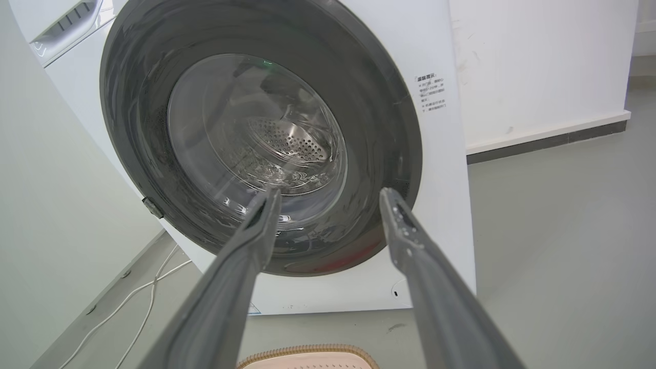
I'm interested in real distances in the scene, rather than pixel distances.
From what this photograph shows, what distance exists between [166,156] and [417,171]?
40.5 cm

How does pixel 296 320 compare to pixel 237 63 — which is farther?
pixel 296 320

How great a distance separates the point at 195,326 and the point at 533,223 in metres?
0.847

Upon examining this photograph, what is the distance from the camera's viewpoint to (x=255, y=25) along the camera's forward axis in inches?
11.12

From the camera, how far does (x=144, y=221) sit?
1.222 m

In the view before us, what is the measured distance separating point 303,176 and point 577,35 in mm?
893

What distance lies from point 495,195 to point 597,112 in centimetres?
44.5

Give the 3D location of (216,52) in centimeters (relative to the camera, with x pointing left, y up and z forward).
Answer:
(13.8, 16.5, 32.1)

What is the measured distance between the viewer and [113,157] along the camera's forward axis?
1.550 ft

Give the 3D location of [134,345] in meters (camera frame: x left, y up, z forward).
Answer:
(0.635, -0.544, 0.816)

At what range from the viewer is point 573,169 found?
760 mm

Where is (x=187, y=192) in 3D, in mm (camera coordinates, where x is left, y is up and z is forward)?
(253, -20, 465)

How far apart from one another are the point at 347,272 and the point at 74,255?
108.6 centimetres

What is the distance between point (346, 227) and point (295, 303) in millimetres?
336

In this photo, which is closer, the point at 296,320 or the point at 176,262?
the point at 296,320

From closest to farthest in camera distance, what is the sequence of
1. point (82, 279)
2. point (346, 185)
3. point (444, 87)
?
1. point (444, 87)
2. point (346, 185)
3. point (82, 279)

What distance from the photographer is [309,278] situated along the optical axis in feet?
1.856

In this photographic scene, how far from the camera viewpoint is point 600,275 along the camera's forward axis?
49.5cm

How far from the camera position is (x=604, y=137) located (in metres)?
0.822

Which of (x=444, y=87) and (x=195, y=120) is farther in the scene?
(x=195, y=120)

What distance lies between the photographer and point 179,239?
0.570 metres

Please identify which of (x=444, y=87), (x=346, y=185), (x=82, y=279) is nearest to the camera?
(x=444, y=87)

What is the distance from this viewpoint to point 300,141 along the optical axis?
446mm
